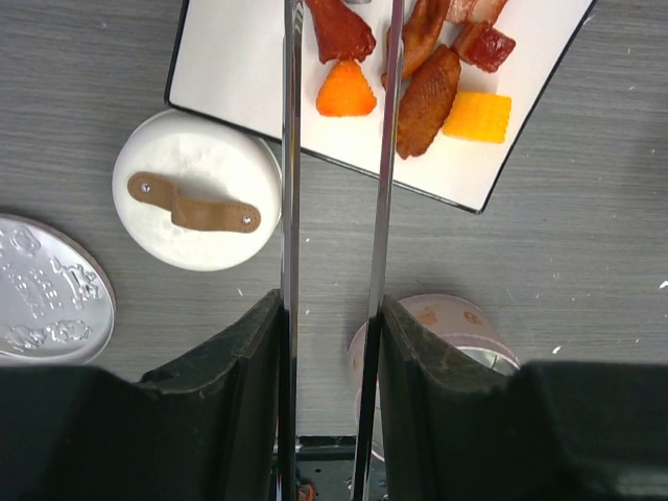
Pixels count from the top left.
quick check: the round tin near (56, 294) or the white plate near (225, 75) closer to cam?
=> the white plate
how long is the food near (425, 104) actually, not in the image
Use m.
=> about 0.065 m
How far does the camera sit from the food near (425, 104), in m?
=> about 0.243 m
